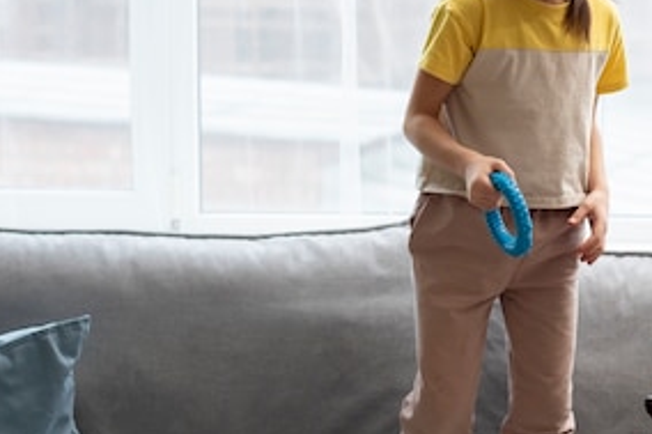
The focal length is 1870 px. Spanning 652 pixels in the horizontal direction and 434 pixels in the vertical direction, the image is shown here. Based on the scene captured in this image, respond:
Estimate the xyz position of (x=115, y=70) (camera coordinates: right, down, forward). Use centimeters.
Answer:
(-39, -27, 349)

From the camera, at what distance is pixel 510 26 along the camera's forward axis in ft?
8.07

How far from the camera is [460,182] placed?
2498mm

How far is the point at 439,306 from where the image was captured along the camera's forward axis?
8.36 feet

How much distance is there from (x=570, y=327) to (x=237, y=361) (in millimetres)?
527

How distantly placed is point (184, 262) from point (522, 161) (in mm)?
634

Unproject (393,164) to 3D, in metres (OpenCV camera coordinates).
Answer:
(0.12, -0.10, 3.37)

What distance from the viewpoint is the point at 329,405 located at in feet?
9.20

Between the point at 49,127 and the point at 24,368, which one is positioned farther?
the point at 49,127

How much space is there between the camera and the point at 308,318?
2.82 m

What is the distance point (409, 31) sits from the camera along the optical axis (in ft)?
10.9

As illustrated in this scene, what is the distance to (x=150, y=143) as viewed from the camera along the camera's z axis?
347 cm

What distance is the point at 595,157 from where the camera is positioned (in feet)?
8.51

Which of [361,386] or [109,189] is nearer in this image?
[361,386]

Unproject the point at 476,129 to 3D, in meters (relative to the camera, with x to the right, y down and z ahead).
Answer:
(0.20, -0.12, 2.50)

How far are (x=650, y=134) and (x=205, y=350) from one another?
41.7 inches

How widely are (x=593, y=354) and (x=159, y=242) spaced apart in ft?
2.27

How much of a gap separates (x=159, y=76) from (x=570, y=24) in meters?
1.15

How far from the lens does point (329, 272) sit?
9.35ft

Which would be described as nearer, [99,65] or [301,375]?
[301,375]

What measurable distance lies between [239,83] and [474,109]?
1033 millimetres
